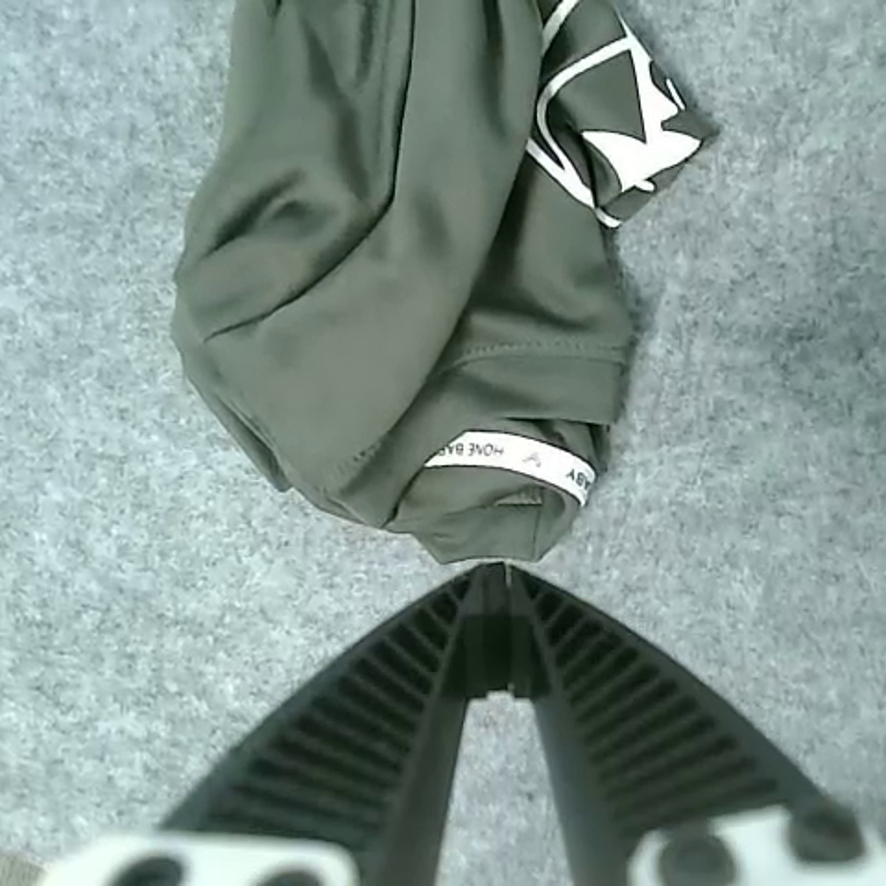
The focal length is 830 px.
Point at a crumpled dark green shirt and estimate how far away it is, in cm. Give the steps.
Pixel: (395, 277)
Edge pixels: (193, 205), (628, 305)
Span in the image = √((628 - 193)² + (305 - 205)²) = 446 px
Real span ≈ 12.2 cm
Distance from the camera = focal length × real span / span in the image = 830 × 12.2 / 446 = 22.7 cm
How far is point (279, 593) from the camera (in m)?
0.27
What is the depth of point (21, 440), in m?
0.28
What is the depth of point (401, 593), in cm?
26.4
